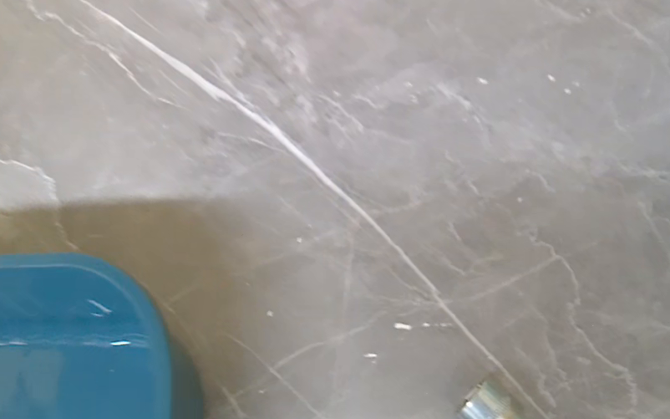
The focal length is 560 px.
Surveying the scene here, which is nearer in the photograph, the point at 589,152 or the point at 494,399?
the point at 494,399

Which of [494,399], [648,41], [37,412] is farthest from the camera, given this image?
[648,41]

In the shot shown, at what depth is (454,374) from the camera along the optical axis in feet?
0.76

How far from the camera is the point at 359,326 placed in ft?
0.80

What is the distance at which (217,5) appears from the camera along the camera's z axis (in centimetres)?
32.5

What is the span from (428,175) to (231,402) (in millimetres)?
129

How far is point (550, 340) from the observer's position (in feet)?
0.77

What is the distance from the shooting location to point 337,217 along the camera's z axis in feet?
0.87

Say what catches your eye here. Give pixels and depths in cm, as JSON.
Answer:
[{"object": "table", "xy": [395, 174], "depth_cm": 27.0}]

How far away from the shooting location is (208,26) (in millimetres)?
320

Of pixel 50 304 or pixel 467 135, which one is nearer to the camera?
pixel 50 304

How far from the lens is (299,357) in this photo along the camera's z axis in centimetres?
23.9

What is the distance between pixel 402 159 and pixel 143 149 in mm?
133

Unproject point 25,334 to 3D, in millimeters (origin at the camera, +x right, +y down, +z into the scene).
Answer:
(-152, 57, 252)

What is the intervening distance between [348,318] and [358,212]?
4.7 cm

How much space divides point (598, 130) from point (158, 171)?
0.667ft

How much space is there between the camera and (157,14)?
32.9 centimetres

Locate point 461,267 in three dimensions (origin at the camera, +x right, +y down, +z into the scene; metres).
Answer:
(0.052, 0.024, 0.249)
